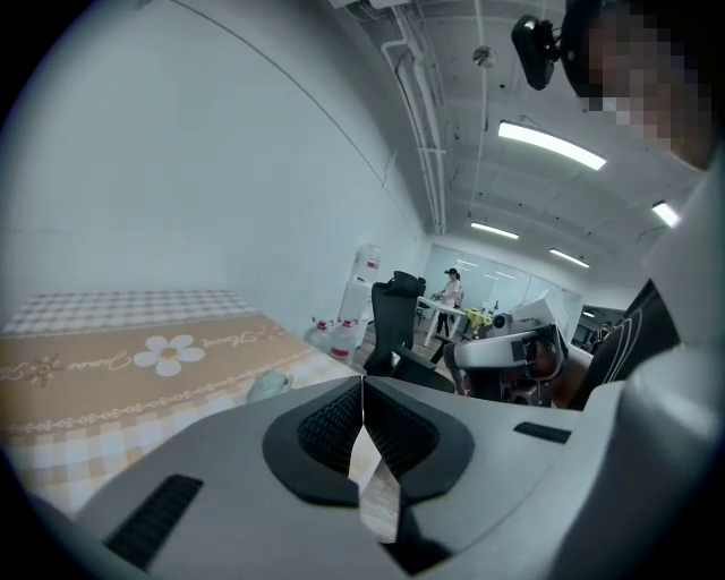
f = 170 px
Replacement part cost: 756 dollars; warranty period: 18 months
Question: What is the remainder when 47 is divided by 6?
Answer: The remainder is 5.

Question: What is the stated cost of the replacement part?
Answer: 756 dollars

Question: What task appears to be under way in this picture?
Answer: Operating a gripper beside a cloth-covered table

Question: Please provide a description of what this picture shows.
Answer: A wide-angle view from a gripper with dark, textured jaws shows a table with a patterned cloth on the left, a black office chair and water jugs beyond it, and a person standing in the background of a bright, white-walled room.

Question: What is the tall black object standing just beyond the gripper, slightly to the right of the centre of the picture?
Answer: It is a black office chair.

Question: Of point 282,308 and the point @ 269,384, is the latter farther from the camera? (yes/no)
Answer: no

